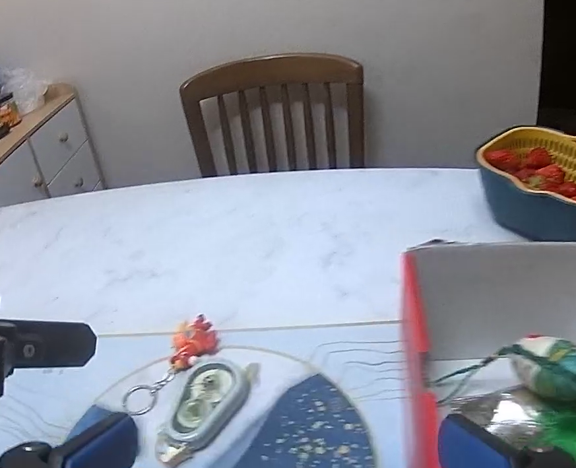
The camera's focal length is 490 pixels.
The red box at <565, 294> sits 33.0 cm from the camera.
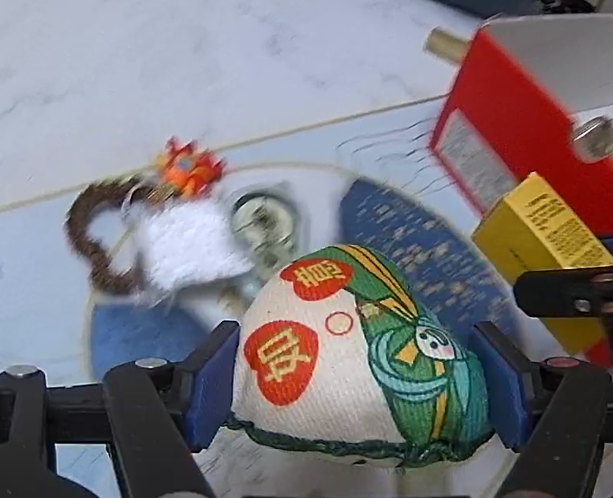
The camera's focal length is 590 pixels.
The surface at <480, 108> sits 36.5 cm from the camera.
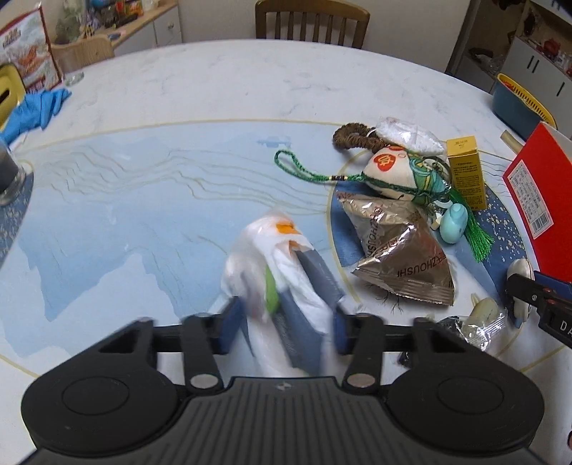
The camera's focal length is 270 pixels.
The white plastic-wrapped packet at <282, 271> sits 12.9 cm from the camera.
